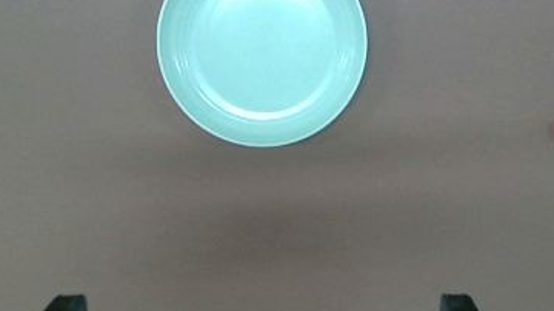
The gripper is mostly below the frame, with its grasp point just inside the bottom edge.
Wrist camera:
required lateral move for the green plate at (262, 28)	Left.
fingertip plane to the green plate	17 inches.
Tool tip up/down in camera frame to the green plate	Up.
